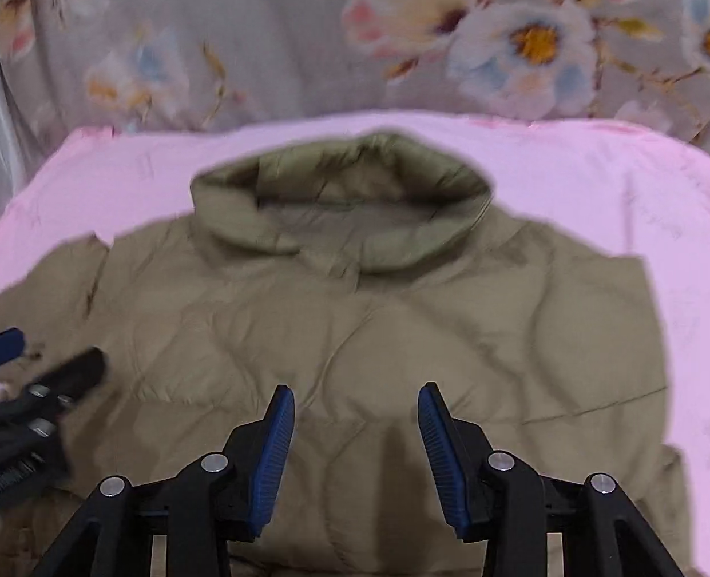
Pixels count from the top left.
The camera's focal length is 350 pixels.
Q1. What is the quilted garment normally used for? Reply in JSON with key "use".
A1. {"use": "keeping the wearer warm"}

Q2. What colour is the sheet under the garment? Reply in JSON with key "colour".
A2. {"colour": "pink"}

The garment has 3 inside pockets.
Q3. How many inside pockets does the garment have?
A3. The garment has 3 inside pockets.

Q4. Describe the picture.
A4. A quilted garment lies spread out on a pink cloth in front of a floral fabric, with black and blue gripper fingers in the foreground.

Q5. What's the camera-distance offset of the grey floral cloth @ column 296, row 27 beyond the tan quilted jacket @ column 381, row 324 (inches)? Use a full sentence.
A5. Relative to the tan quilted jacket @ column 381, row 324, the grey floral cloth @ column 296, row 27 is further back by 7.9 inches.

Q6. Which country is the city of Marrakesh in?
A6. Marrakesh is in Morocco.

